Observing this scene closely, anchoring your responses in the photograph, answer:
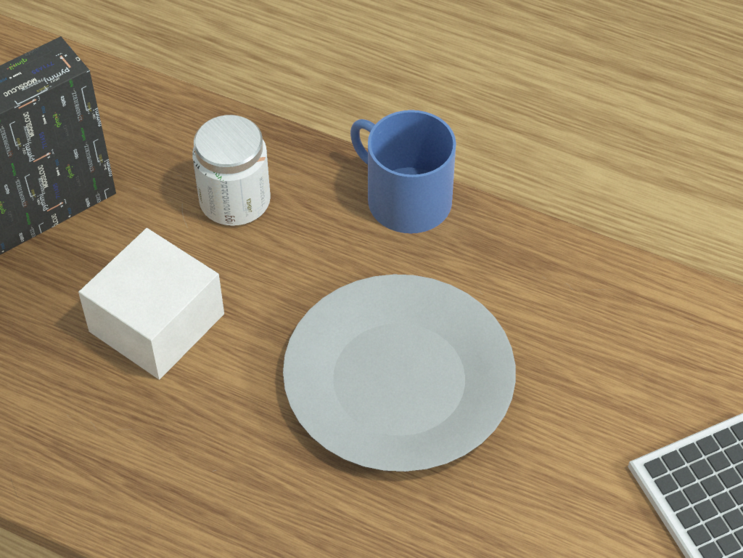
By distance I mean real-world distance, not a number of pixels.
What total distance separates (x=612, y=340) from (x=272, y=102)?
141.3 centimetres

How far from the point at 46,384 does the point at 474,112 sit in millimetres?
1461

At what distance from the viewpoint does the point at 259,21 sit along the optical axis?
293.6 centimetres

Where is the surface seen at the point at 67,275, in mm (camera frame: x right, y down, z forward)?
(-313, -4, 1569)

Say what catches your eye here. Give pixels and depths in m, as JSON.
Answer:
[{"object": "plate", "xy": [399, 373], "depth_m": 1.494}, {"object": "jar", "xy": [231, 170], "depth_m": 1.531}]

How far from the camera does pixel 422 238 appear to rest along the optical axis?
1.596 metres

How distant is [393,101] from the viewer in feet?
9.236

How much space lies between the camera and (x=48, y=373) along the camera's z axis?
149.9 centimetres

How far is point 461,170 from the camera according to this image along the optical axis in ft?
8.918

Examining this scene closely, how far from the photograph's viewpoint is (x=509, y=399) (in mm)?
1456

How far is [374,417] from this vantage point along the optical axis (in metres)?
1.465

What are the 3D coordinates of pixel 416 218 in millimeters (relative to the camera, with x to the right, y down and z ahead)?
(47, -63, 1580)

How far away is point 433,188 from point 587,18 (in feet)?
4.901

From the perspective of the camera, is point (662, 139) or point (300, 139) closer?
point (300, 139)

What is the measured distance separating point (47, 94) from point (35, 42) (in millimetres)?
323

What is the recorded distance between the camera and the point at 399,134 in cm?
160.1

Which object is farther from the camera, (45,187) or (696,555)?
(45,187)

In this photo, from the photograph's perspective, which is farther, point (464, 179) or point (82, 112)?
point (464, 179)
